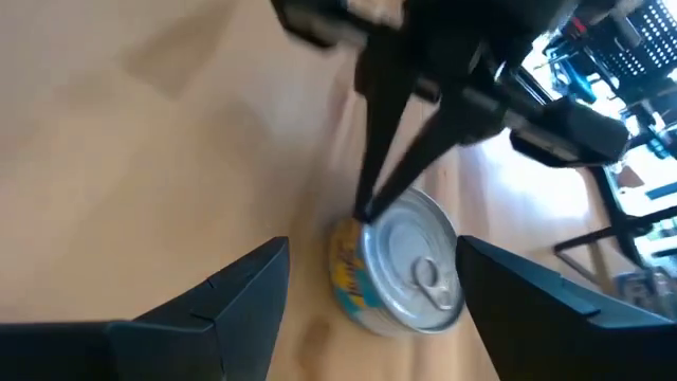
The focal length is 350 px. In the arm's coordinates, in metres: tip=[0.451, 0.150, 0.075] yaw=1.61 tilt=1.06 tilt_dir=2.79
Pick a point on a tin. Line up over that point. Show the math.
Tin: pixel (407, 266)
Where the gripper would land: (272, 308)
Offset right in the image ≈ 0.065 m
Offset up in the image ≈ 0.026 m
Image right, in the arm's axes = (cos(yaw), sin(yaw)) = (cos(1.61), sin(1.61)) = (-0.039, 0.999)
Image up, in the arm's axes = (-sin(yaw), cos(yaw)) = (-0.999, -0.039)
Move = offset right · image right + offset up · image up = 0.065 · (-0.039, 0.999) + 0.026 · (-0.999, -0.039) = (-0.029, 0.064) m
New position = tip + move = (0.451, 0.150) + (-0.029, 0.064) = (0.422, 0.214) m
Length of the move = √((-0.029)² + 0.064²) = 0.070 m
Lined up to begin with (within 0.02 m)? 0.070 ≥ 0.02, so no
